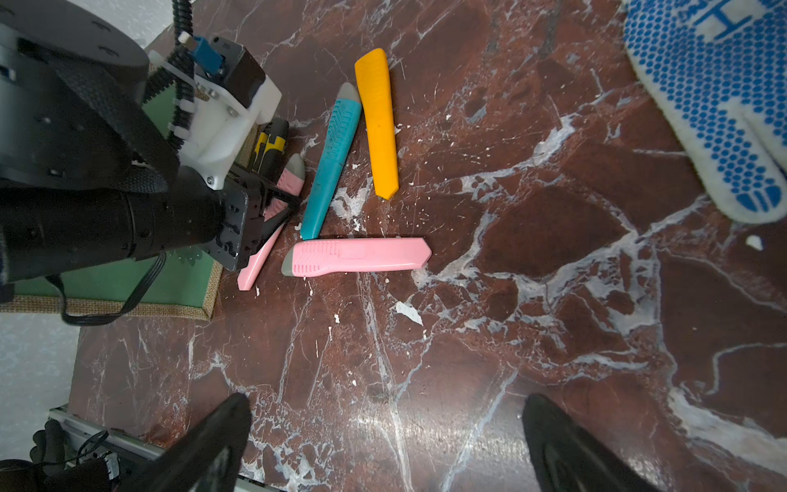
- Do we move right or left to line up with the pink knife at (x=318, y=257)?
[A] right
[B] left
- [B]
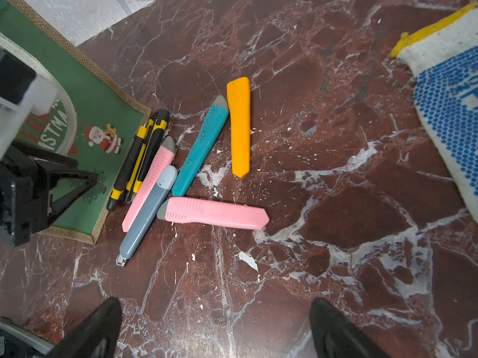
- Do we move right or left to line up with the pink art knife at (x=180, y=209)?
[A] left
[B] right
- [A]
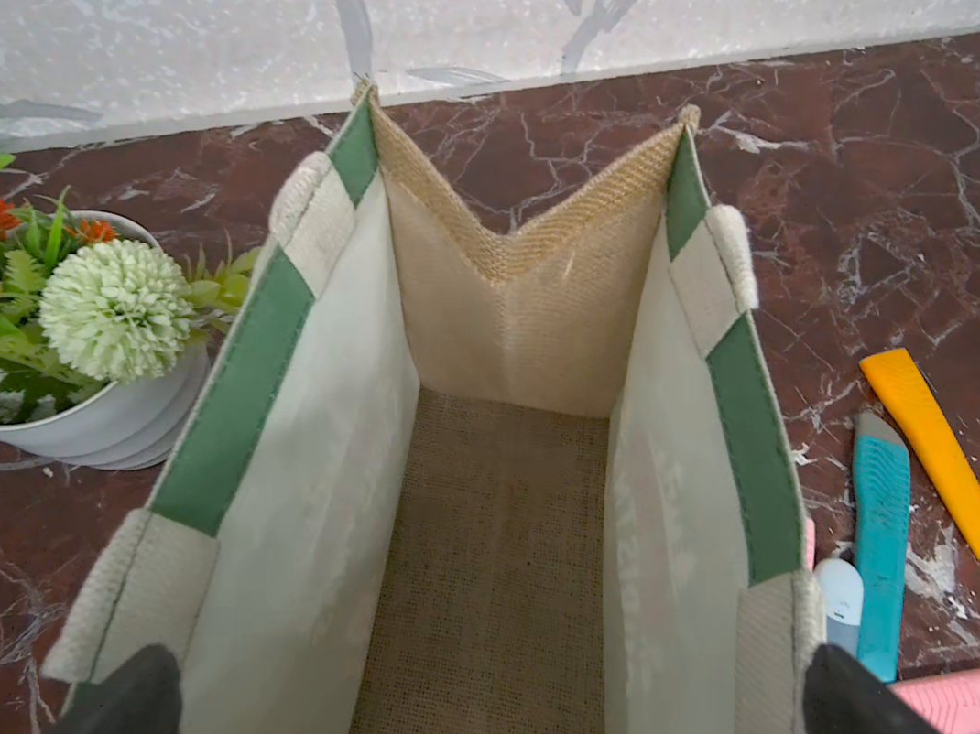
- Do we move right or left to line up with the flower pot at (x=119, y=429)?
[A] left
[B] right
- [A]
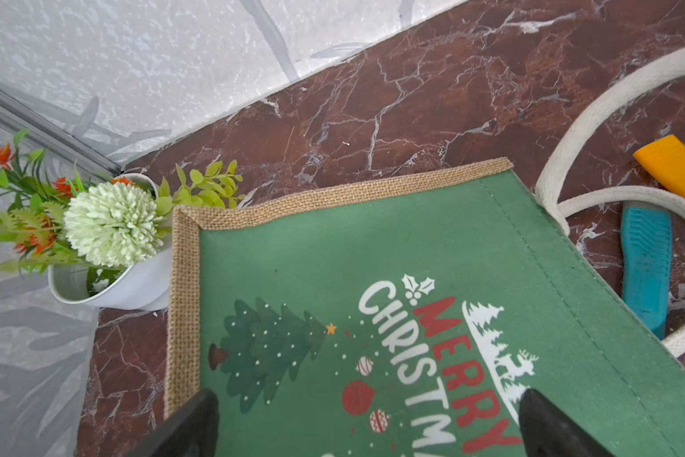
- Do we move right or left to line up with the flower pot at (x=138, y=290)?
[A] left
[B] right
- [A]
